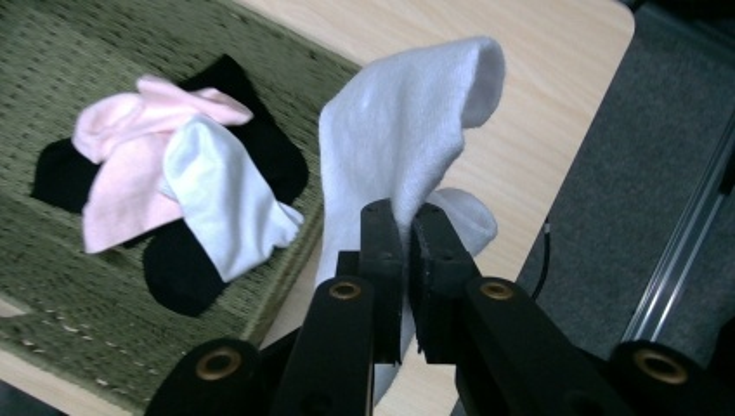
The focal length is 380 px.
### how long the white sock seen at column 241, row 222 is?
5.1 inches

### How broad is the white sock seen at column 241, row 222?
2.8 inches

### The white sock seen at column 241, row 222 is how far from the camera?
12.6 inches

### How far apart, point to point, are the white sock seen at column 241, row 222 and the pink cloth seen at column 125, row 125?
5.5 inches

